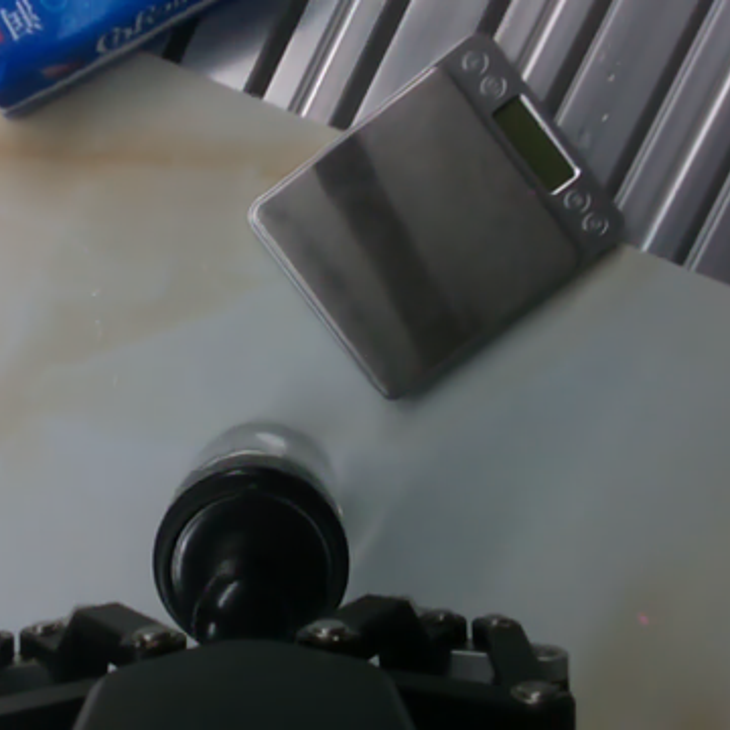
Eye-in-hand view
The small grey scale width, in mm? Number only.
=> 125
